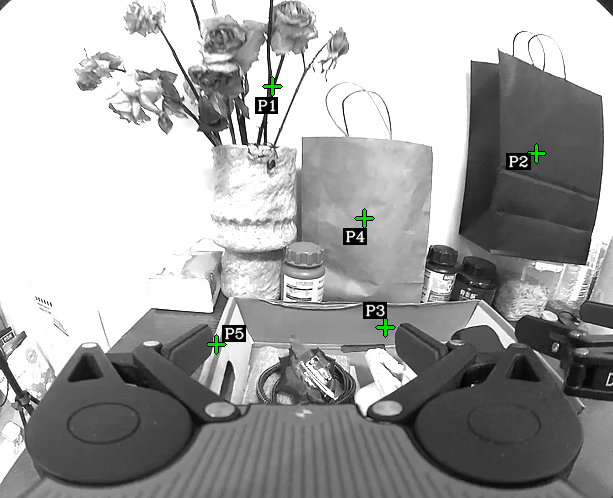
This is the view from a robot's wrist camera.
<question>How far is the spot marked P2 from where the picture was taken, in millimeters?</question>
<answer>311</answer>
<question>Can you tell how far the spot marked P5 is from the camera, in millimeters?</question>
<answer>233</answer>
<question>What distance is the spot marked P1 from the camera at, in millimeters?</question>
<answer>302</answer>
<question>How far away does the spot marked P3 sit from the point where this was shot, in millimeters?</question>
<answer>341</answer>
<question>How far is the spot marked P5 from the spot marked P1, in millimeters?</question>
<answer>293</answer>
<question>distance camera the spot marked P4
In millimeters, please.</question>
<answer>413</answer>
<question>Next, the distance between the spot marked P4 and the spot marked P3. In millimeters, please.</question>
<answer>162</answer>
